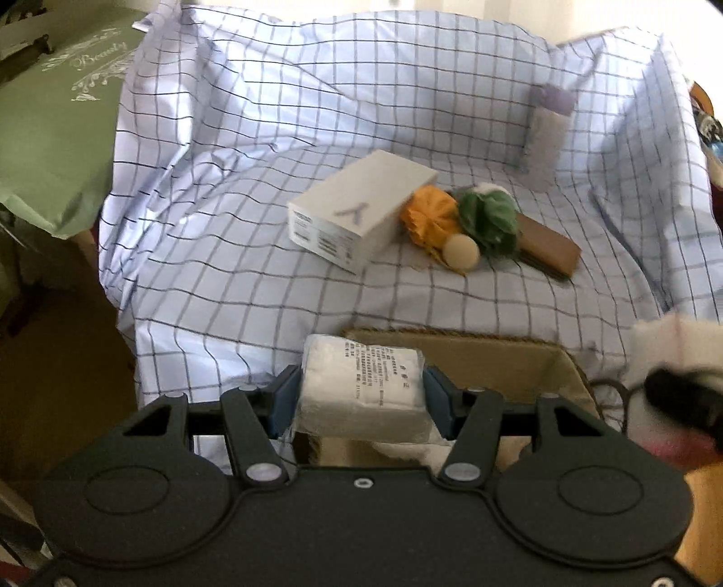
Q1. quick one: x, y, z of the green plush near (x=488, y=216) from the camera in centimeters? axes x forward, y left, z up.
A1. (31.2, -12.2, 7.7)

